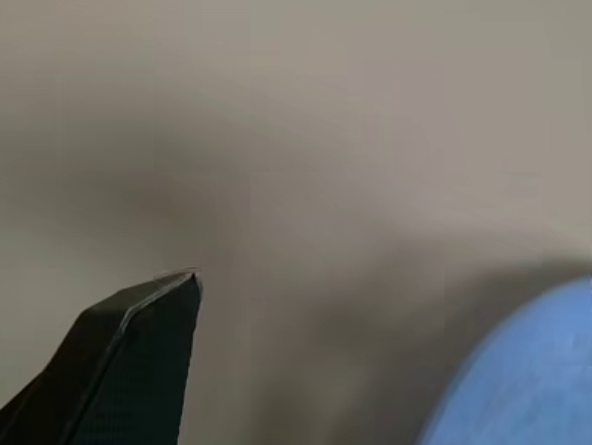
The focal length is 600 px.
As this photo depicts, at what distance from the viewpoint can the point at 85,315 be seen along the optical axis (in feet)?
0.252

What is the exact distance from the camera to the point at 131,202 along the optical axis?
0.152m

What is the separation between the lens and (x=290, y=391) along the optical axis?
0.464 feet

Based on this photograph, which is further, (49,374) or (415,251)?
(415,251)

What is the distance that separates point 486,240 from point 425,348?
43mm

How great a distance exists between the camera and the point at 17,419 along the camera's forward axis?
6.3cm

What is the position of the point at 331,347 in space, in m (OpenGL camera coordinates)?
(0.009, -0.032, -0.152)

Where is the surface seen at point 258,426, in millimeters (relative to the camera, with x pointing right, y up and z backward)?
(-8, -45, -133)

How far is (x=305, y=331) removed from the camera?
0.152 meters

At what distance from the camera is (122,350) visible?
0.071 metres

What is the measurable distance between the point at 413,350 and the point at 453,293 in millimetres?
23

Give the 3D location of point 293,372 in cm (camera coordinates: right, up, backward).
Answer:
(0.0, -3.6, -14.4)

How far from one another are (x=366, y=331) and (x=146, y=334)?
8.8cm

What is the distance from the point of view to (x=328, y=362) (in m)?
0.149

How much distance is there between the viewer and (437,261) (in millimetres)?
173

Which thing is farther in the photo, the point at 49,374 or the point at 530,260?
the point at 530,260

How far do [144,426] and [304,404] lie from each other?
71mm

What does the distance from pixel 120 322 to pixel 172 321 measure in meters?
0.014

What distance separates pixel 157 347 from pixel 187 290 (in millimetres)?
15

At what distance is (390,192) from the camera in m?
0.181
